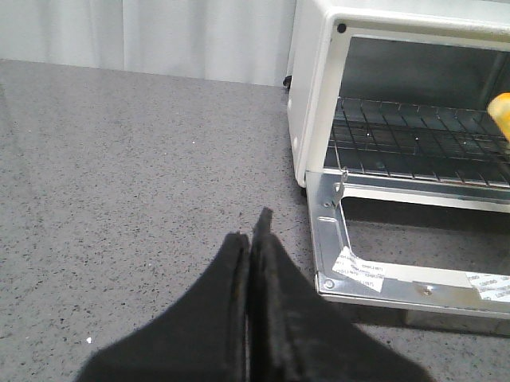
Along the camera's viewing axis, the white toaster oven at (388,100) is 613 mm out.
